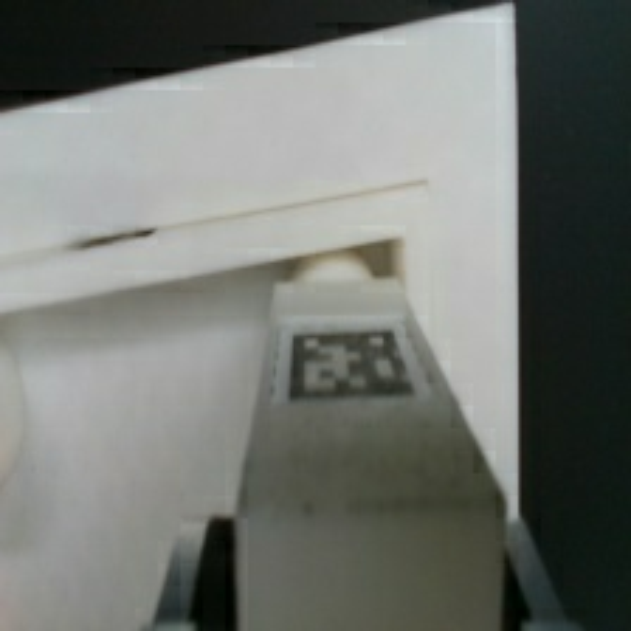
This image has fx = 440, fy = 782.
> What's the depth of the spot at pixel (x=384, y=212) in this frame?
From the viewpoint of this photo, the spot at pixel (x=384, y=212) is 0.110 meters away.
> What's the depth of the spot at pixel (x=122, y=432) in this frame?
From the viewpoint of this photo, the spot at pixel (x=122, y=432) is 0.154 meters away.
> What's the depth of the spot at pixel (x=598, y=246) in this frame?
From the viewpoint of this photo, the spot at pixel (x=598, y=246) is 0.136 meters away.
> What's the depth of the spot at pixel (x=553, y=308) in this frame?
From the viewpoint of this photo, the spot at pixel (x=553, y=308) is 0.139 meters away.
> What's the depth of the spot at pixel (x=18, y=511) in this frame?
From the viewpoint of this photo, the spot at pixel (x=18, y=511) is 0.160 meters away.
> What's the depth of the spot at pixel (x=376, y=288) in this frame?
From the viewpoint of this photo, the spot at pixel (x=376, y=288) is 0.108 meters away.
